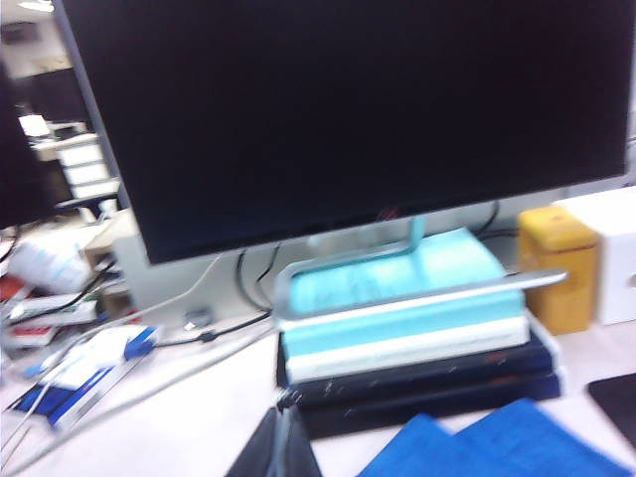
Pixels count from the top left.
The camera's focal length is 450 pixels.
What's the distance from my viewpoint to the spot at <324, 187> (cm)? 47.9 cm.
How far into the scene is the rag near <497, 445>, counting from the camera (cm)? 41.9 cm.
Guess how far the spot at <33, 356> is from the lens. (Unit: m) 0.713 m.
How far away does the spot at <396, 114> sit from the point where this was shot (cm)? 45.6 cm.
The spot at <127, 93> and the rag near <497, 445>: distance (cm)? 47.8 cm.
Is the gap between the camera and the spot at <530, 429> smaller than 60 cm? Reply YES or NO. YES.
